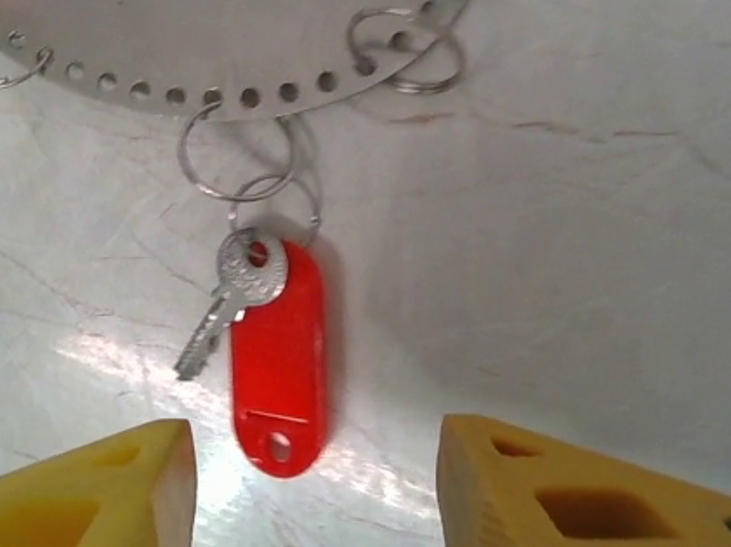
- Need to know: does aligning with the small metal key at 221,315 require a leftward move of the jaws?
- yes
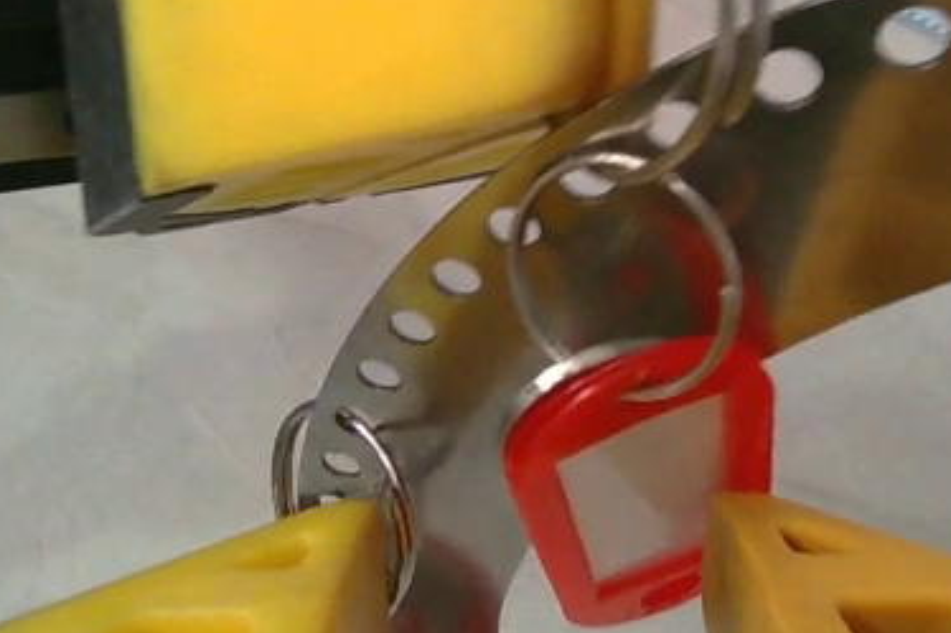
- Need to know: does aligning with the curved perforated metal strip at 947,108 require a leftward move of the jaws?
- no
